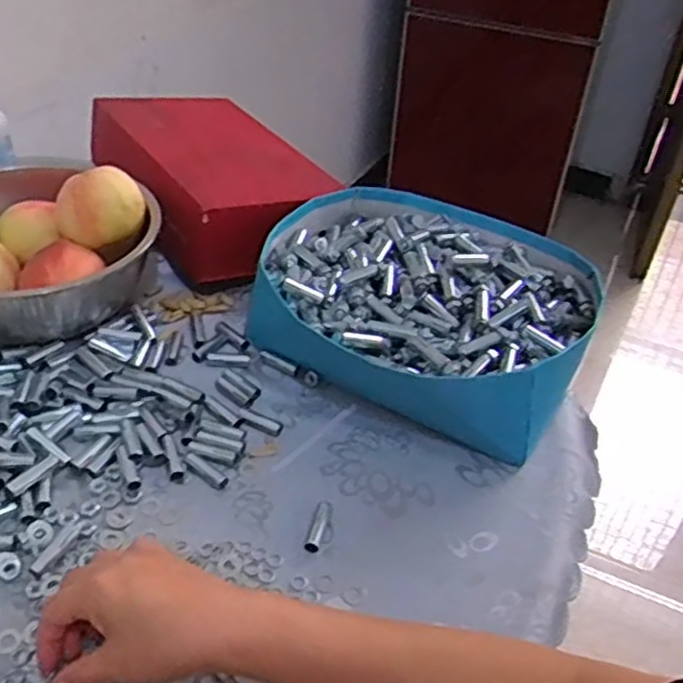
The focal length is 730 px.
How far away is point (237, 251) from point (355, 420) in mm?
210

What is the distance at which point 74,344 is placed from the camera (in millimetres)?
667

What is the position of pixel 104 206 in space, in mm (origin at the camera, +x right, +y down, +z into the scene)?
(-219, -124, 673)

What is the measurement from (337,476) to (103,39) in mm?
903

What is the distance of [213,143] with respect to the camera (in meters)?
0.807

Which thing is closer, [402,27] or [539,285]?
[539,285]

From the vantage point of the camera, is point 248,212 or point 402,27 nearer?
point 248,212

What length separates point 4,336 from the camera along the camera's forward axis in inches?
25.11

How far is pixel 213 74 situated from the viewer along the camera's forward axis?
1.944 m

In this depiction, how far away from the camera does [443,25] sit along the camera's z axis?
2.187m

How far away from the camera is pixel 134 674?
0.397 m

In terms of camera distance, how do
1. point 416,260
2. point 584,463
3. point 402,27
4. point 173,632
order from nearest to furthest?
point 173,632 → point 584,463 → point 416,260 → point 402,27

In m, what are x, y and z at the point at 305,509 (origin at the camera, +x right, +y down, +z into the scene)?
(-0.027, 0.126, 0.547)

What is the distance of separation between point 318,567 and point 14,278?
1.270 ft

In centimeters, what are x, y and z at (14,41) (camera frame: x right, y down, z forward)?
(-45.9, -42.2, 102.6)

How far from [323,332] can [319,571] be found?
0.188 m

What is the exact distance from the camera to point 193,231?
704mm

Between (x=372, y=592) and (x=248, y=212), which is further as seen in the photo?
(x=248, y=212)

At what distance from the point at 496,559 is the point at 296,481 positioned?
0.161 m

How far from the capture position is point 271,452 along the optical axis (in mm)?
590

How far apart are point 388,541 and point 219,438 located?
0.525 feet

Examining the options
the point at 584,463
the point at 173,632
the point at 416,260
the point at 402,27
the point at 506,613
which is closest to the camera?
the point at 173,632

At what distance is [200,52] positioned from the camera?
6.140ft
